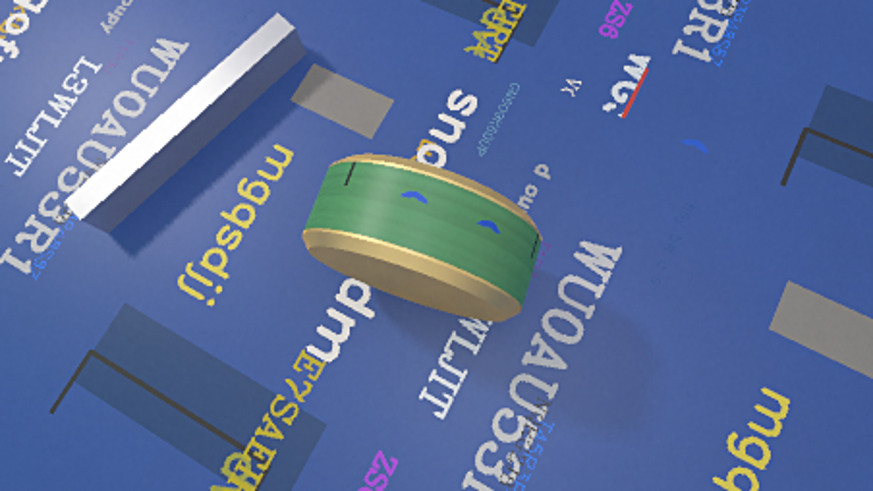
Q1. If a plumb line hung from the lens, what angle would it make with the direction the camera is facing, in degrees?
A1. 15°.

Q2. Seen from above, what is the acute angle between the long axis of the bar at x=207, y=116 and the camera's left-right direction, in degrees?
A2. 45°.

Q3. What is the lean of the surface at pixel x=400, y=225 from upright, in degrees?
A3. 89°.

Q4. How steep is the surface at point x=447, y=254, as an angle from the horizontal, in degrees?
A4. 21°.

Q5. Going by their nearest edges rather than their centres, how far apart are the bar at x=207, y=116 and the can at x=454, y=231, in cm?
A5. 7.7cm.

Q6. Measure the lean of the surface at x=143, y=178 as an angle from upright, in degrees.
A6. 1°.

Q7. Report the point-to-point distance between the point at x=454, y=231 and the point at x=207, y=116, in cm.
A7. 15.2cm.

